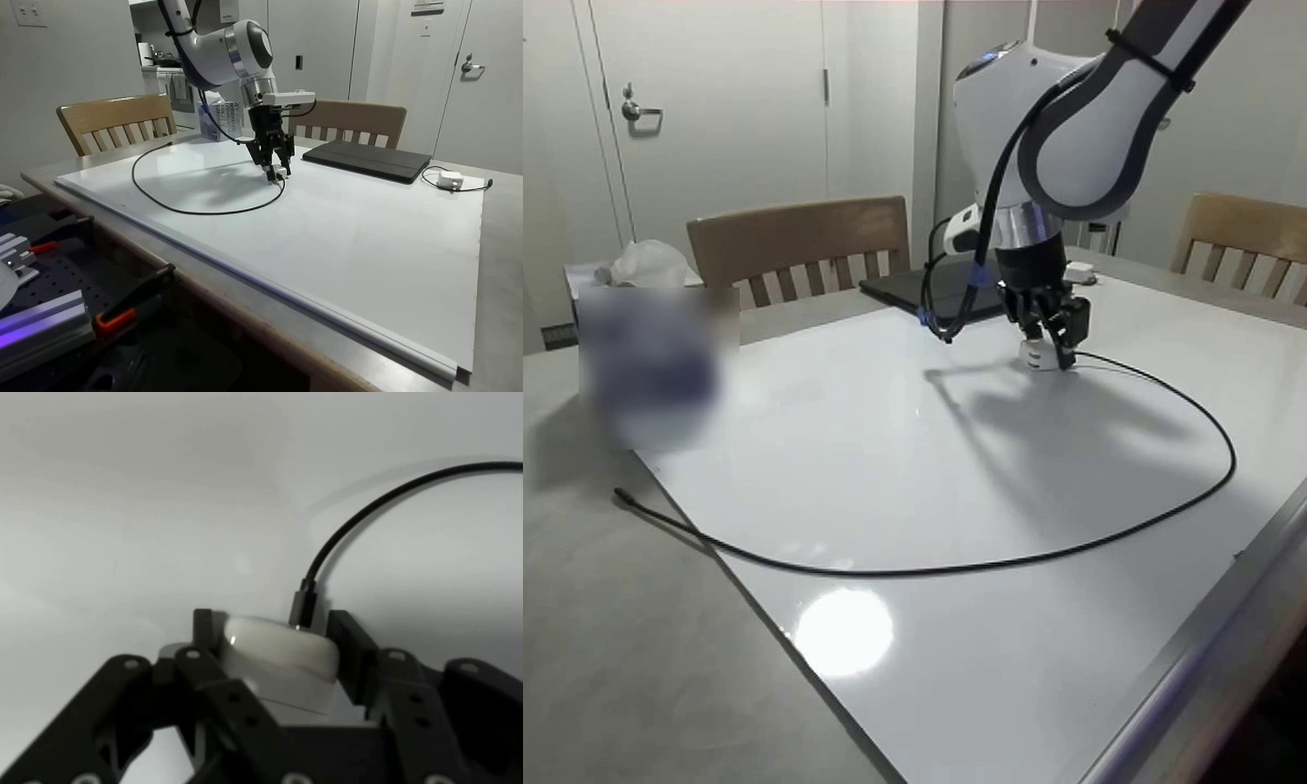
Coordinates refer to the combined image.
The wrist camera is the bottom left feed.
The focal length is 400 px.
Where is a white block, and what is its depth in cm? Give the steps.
Location: (283, 659)
Edge pixels: (224, 649), (337, 678)
Size in pixels = sqrt((337 - 224)^2 + (678 - 649)^2) = 117 px
Real size: about 4.4 cm
Depth = focal length * real size / size in pixels = 400 * 4.4 / 117 = 15.0 cm
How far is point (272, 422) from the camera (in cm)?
18.1
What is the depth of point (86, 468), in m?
0.18
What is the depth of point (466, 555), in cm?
18.4
